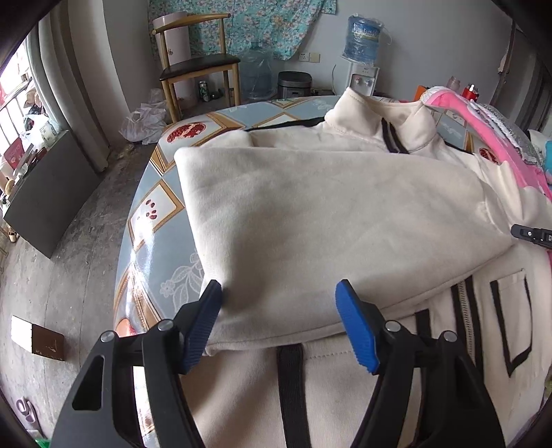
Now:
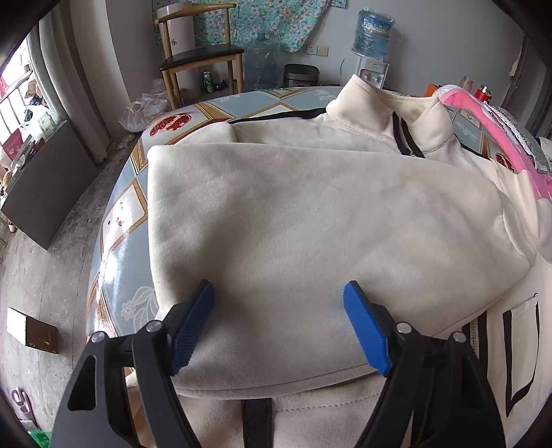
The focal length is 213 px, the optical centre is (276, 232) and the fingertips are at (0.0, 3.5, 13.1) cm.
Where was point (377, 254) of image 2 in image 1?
[376, 230]
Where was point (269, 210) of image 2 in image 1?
[288, 198]
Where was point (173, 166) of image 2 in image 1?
[204, 164]
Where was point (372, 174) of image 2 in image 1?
[367, 170]
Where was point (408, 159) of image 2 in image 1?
[397, 156]
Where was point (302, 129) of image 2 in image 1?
[306, 136]
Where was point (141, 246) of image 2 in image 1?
[176, 233]
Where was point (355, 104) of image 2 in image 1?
[349, 113]
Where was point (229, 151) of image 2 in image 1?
[251, 153]
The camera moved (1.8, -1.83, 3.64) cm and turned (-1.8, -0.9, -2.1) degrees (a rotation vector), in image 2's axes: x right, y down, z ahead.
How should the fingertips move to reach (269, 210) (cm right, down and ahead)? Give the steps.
Match in image 1: (288, 198)
Lens distortion: small
With the camera's turn undone = (288, 198) rotated by (1.8, 0.9, 2.1) degrees = (293, 192)
Disparity in x = 293 - 269 = 24 px
Pixels from centre = 293 - 276 = 17 px
Depth = (focal length * move right - pixels from centre * move ahead) / disparity = (213 * 1.8 - 17 * 3.64) / 24 = (383.4 - 61.88) / 24 = 321.52 / 24 = 13.4 cm
Right of the camera = (x - centre x) * depth / focal length = (269 - 276) * 13.4 / 213 = -0.4 cm
Down from the camera = (y - centre y) * depth / focal length = (210 - 232) * 13.4 / 213 = -1.4 cm
Offset = (right, down, depth) - fingertips = (-0.4, -1.4, 13.4) - (0.0, 3.5, 13.1) = (-0.4, -4.9, 0.3) cm
Would the fingertips close on that exact spot? no
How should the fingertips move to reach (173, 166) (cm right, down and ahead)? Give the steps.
Match in image 1: (204, 164)
Lens distortion: too large to triangulate
Depth: about 14.6 cm
Right of the camera: about -8.0 cm
Down from the camera: about -5.1 cm
Offset = (right, down, depth) - fingertips = (-8.0, -5.1, 14.6) - (0.0, 3.5, 13.1) = (-8.0, -8.6, 1.5) cm
Would the fingertips close on that exact spot? no
